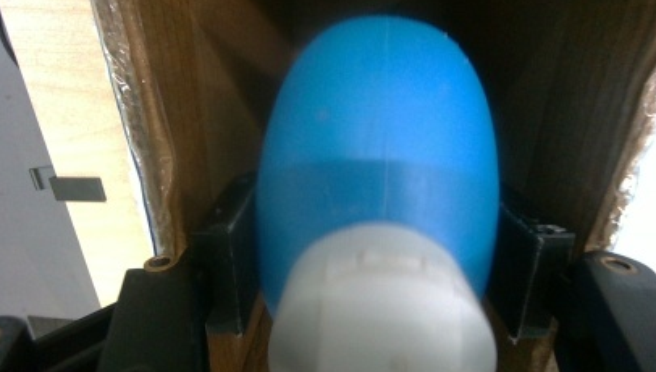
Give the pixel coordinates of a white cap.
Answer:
(383, 306)

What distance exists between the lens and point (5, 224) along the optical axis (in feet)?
3.524

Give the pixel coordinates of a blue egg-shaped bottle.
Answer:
(378,152)

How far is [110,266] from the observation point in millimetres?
312

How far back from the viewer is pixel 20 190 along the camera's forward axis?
1.017 m

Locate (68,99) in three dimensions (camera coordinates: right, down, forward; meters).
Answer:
(-0.190, -0.063, 0.255)

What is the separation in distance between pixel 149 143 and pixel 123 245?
0.274 metres

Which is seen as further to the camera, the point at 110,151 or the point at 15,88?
the point at 15,88

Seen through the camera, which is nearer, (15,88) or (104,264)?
(104,264)

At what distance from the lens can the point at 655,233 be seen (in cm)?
23.8

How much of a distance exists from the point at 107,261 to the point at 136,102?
0.995 feet

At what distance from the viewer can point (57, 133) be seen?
26.7 centimetres

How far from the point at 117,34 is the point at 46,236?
133.2 centimetres

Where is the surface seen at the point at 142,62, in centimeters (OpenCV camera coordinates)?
(-3.5, -2.3, 6.5)

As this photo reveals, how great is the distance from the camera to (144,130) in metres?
0.069

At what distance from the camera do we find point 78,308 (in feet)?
3.950

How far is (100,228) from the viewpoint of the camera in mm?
298

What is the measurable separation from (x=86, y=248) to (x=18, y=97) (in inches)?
34.47

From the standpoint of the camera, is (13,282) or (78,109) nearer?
(78,109)
